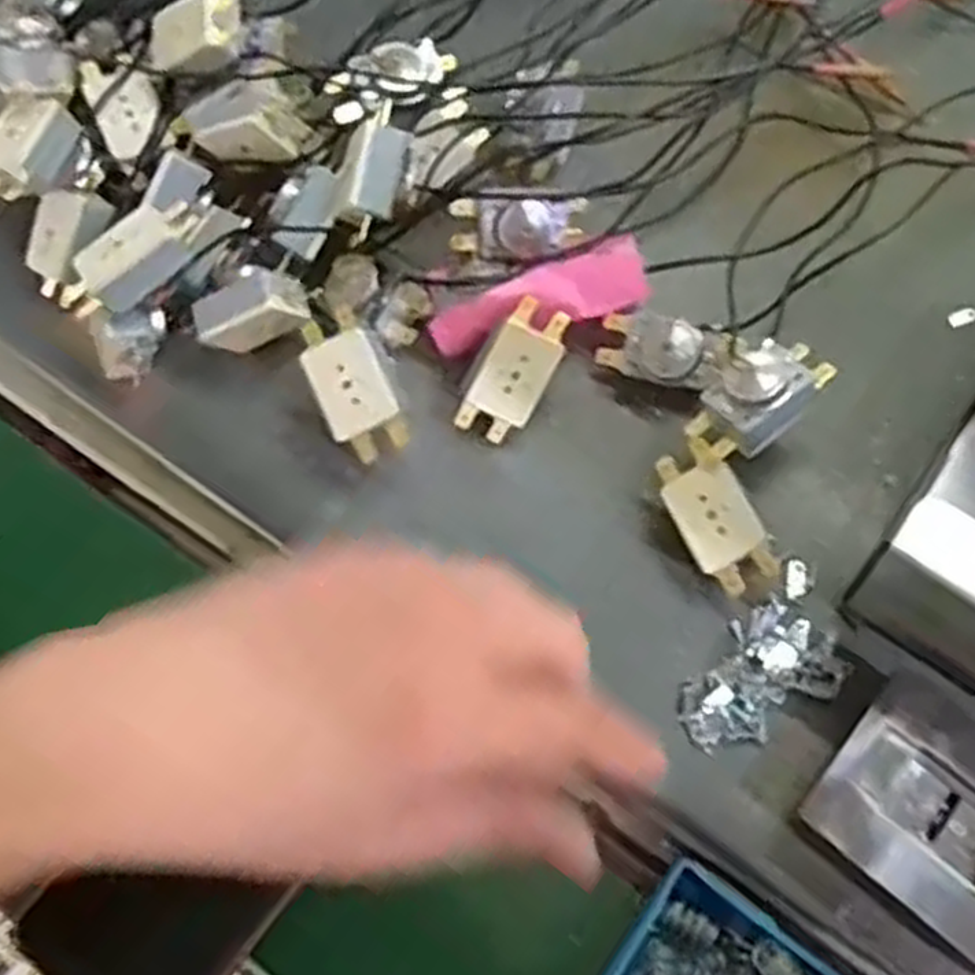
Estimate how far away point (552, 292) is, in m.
0.416
